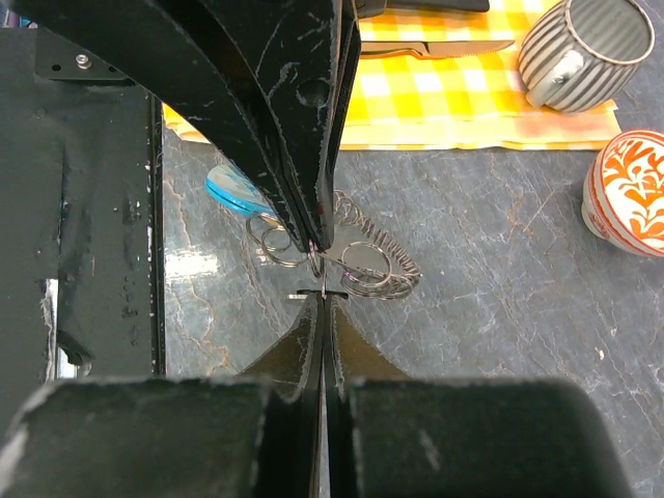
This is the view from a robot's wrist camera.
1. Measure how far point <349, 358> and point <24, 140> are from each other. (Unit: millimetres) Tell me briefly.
Close to 327 millimeters.
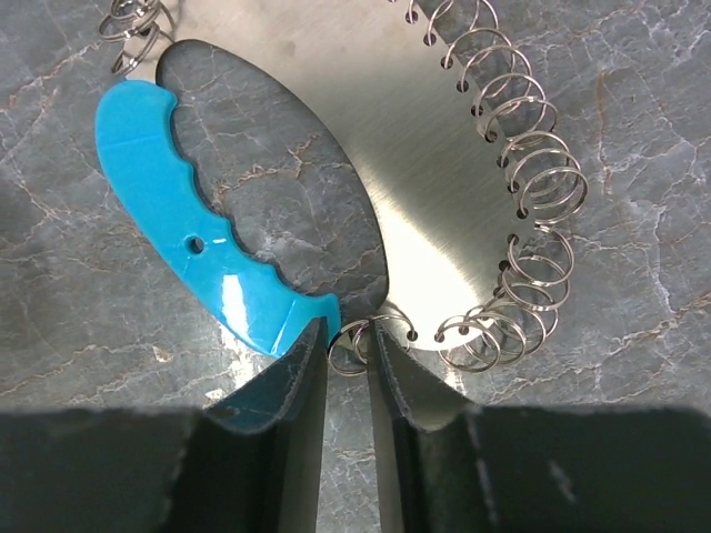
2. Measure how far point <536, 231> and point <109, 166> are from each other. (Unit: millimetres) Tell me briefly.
Close to 153 millimeters.
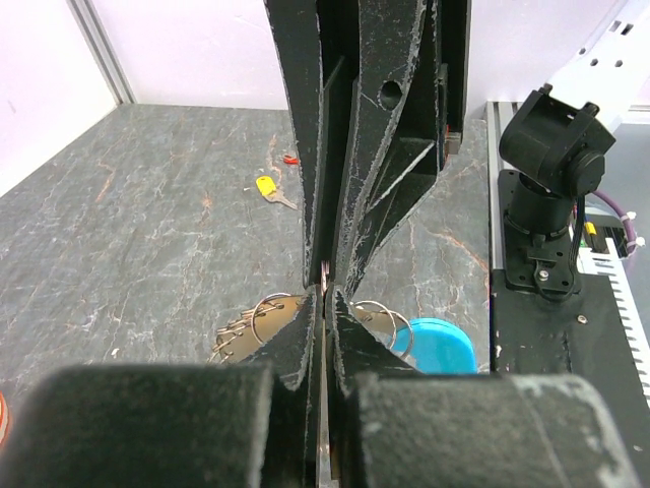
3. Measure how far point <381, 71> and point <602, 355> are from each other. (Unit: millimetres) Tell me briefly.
Close to 342 millimeters.
